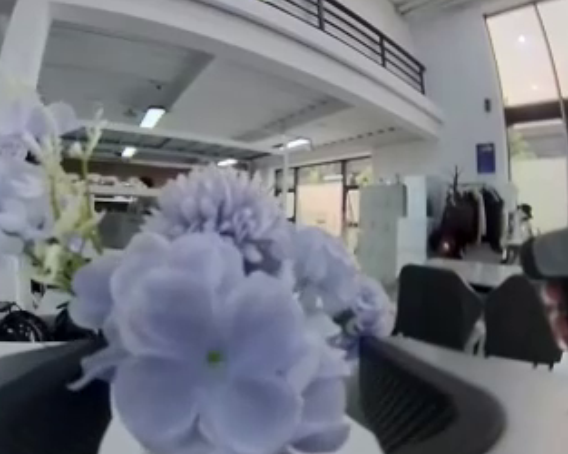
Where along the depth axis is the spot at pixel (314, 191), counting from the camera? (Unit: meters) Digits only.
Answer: 6.92
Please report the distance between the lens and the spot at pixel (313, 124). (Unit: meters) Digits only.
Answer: 4.48
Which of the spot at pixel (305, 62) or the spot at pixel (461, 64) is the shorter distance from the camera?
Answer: spot at pixel (305, 62)
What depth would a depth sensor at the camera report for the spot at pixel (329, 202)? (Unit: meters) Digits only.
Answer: 6.62
